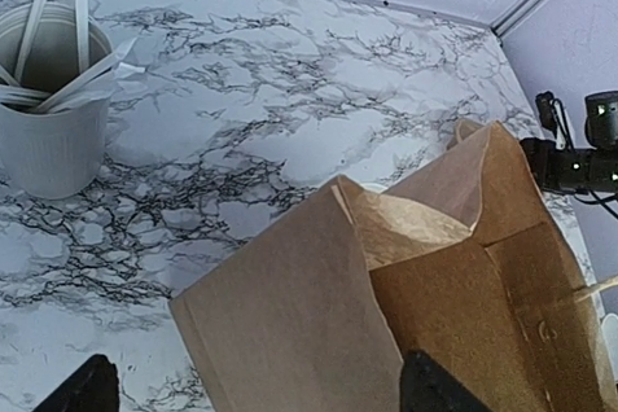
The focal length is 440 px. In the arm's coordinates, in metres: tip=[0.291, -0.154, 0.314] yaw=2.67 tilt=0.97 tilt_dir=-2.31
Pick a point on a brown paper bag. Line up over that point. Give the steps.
Brown paper bag: at (451, 264)
Going straight down, the gripper lands at: (137, 363)
Error right in the picture ≈ 0.118 m
Error up in the picture ≈ 0.042 m
Picture right, in the arm's axes = (cos(yaw), sin(yaw)) = (cos(2.67), sin(2.67)) = (-0.891, 0.454)
Picture up, in the arm's axes = (-sin(yaw), cos(yaw)) = (-0.454, -0.891)
Move = error right × picture right + error up × picture up = 0.118 × (-0.891, 0.454) + 0.042 × (-0.454, -0.891) = (-0.124, 0.016) m
New position = tip + move = (0.291, -0.154) + (-0.124, 0.016) = (0.167, -0.138) m
Distance to move = √((-0.124)² + 0.016²) = 0.125 m
Lined up to begin with (within 0.02 m)? 0.125 ≥ 0.02, so no
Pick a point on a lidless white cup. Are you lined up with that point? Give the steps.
Lidless white cup: at (52, 153)
Going straight down, the gripper lands at: (137, 363)
Error right in the picture ≈ -0.087 m
Error up in the picture ≈ 0.147 m
Picture right, in the arm's axes = (cos(yaw), sin(yaw)) = (cos(2.67), sin(2.67)) = (-0.891, 0.454)
Picture up, in the arm's axes = (-sin(yaw), cos(yaw)) = (-0.454, -0.891)
Move = error right × picture right + error up × picture up = -0.087 × (-0.891, 0.454) + 0.147 × (-0.454, -0.891) = (0.011, -0.170) m
New position = tip + move = (0.291, -0.154) + (0.011, -0.170) = (0.302, -0.324) m
Distance to move = √(0.011² + (-0.170)²) = 0.170 m
Lined up (within 0.02 m)? 0.170 ≥ 0.02, so no
